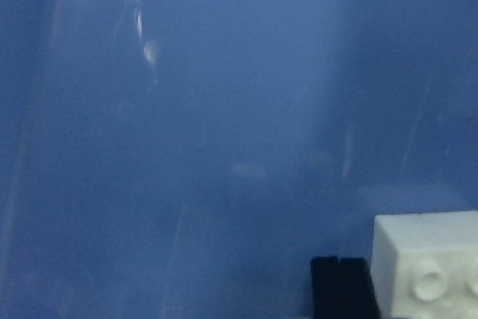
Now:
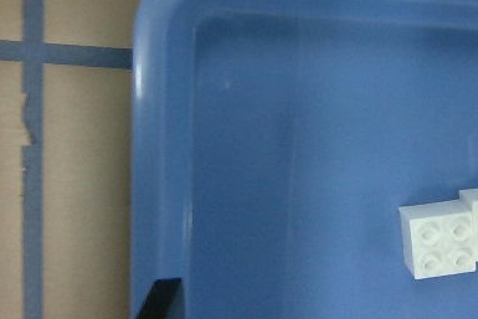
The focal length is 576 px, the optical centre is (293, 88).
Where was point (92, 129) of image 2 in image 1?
out of view
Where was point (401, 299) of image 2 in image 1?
out of view
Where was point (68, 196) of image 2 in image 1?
out of view
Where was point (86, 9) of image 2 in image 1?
out of view
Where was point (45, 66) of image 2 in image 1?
out of view
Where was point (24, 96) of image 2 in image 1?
out of view
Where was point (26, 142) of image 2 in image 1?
out of view
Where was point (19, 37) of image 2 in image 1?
out of view
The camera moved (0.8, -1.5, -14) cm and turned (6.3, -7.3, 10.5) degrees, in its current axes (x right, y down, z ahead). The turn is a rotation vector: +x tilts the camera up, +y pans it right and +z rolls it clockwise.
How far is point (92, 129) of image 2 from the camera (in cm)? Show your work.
Match in image 1: out of view, so can't triangulate
Depth by eye ≈ 28.4 cm
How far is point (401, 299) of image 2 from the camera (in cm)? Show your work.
Match in image 1: out of view, so can't triangulate
Depth by eye ≈ 31.1 cm
